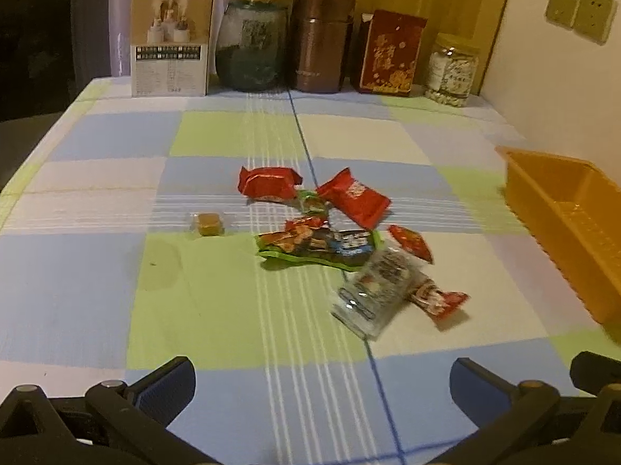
Sweeping your eyes across this photo in one direction, from which side, right or left, should you start so that the jar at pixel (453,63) is seen before the brown canister?
Right
In the camera image, which way does the gripper travel when it goes straight from the brown canister over to the jar: left or right?
Right
At the same range, which of the small red packet at pixel (364,206) or the brown canister would return more points to a depth camera?
The brown canister
If a robot planned a grasp for the jar assuming it was the size of the small red packet at pixel (364,206), would it overestimate or underestimate the object's width?
Underestimate
Would the lens need a shorter focus distance for the jar than for the small red packet at pixel (364,206)?
No
If the true camera distance of the brown canister were mistakenly recorded as the distance of the small red packet at pixel (364,206), would the recorded value for the small red packet at pixel (364,206) be too low or too high?
Too high
